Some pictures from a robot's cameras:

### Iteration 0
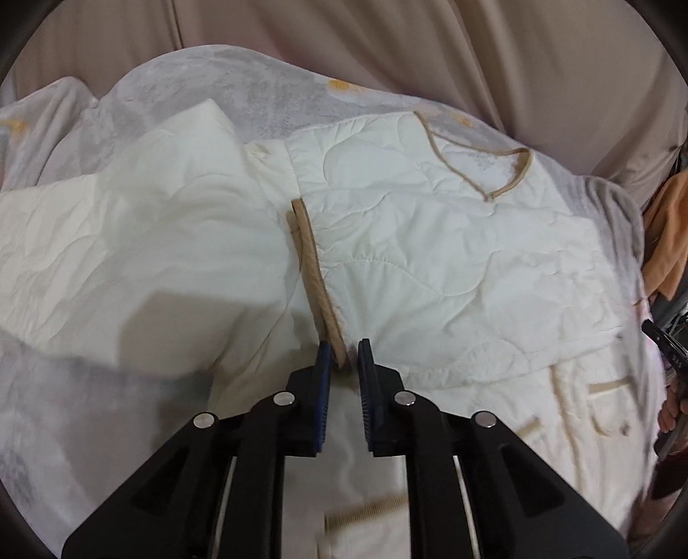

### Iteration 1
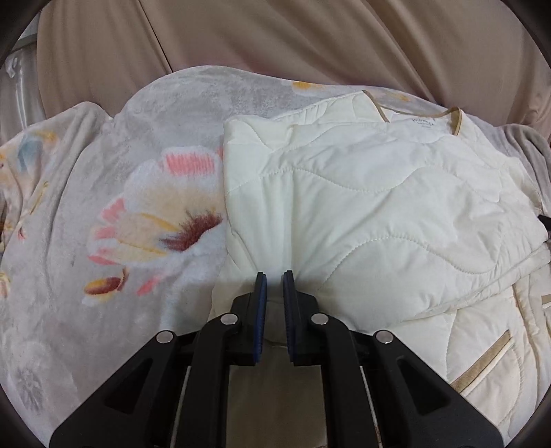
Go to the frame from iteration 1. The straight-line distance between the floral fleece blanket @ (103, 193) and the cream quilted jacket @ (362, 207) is 29 centimeters.
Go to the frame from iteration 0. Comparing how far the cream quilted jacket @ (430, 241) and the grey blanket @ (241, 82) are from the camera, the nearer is the cream quilted jacket.
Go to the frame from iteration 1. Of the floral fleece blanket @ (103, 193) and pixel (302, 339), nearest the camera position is pixel (302, 339).
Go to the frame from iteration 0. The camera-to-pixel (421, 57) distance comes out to 29 centimeters.
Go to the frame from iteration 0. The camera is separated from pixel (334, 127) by 23 centimeters.
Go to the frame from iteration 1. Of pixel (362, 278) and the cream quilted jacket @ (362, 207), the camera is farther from the cream quilted jacket @ (362, 207).
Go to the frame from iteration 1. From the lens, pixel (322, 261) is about 13 centimeters away.
